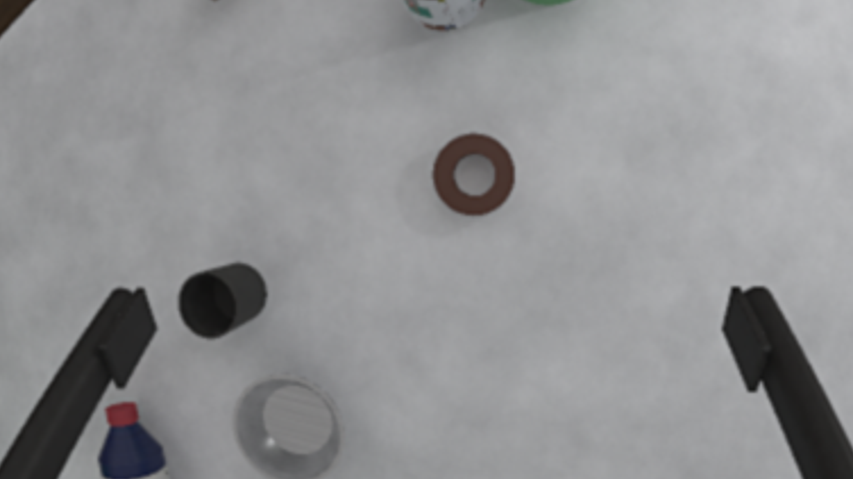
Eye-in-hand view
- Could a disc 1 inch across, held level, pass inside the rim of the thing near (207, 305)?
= Yes
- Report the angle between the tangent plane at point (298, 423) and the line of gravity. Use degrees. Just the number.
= 90
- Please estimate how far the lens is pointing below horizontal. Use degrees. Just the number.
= 81
